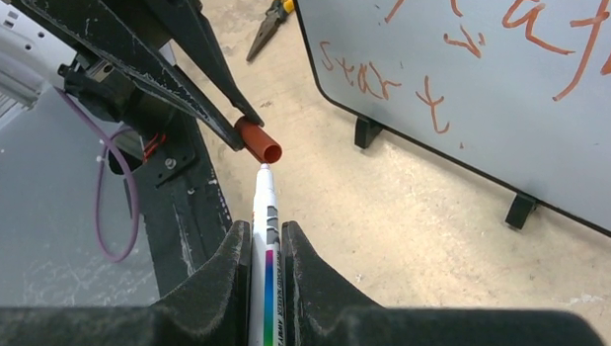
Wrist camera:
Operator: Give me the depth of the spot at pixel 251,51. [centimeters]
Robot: 53.9
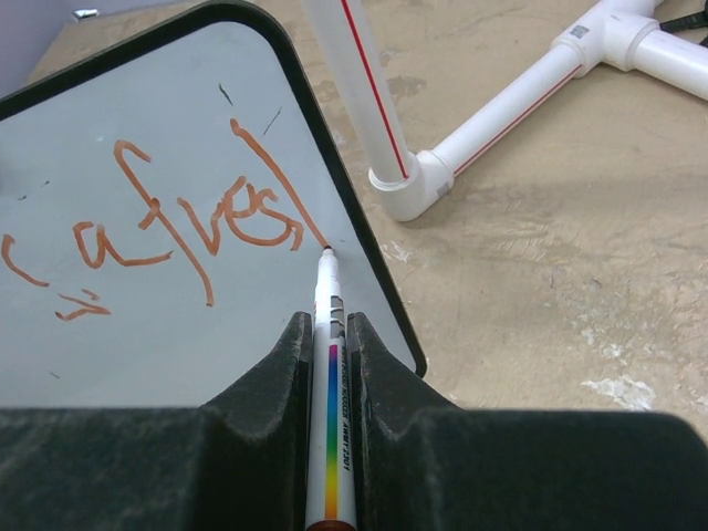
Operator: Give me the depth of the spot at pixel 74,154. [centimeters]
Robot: 16.9
